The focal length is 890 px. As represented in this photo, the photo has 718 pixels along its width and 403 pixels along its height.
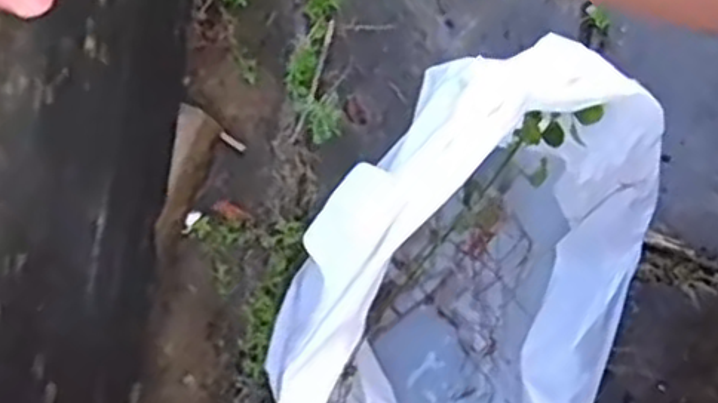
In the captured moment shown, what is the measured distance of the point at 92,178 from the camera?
1.698 ft

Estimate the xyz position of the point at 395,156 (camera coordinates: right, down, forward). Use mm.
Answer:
(22, -26, 510)

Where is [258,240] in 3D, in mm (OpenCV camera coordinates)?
(-70, 28, 671)

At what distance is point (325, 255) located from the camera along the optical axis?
0.49 meters

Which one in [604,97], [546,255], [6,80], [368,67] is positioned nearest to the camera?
[6,80]

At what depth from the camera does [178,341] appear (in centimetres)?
67.4

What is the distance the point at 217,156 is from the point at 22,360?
0.844ft

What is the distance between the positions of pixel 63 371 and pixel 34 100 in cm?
14.3

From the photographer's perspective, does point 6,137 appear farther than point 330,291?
No

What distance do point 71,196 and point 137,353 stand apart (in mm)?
145

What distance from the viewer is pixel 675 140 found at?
2.062ft

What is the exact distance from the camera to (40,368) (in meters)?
0.47

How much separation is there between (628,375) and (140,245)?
0.34 m

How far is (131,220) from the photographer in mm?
574

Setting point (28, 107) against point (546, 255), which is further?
point (546, 255)

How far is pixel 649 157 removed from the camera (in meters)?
0.51

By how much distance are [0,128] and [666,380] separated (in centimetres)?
44.5

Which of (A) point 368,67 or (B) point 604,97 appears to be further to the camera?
(A) point 368,67

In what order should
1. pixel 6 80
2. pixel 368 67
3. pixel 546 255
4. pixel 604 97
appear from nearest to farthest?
pixel 6 80 → pixel 604 97 → pixel 546 255 → pixel 368 67

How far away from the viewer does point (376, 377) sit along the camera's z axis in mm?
613

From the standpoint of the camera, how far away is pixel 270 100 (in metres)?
0.69

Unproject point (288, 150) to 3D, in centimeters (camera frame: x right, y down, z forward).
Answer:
(-5.0, -3.9, 68.2)

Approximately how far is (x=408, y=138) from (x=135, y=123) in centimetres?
17.2
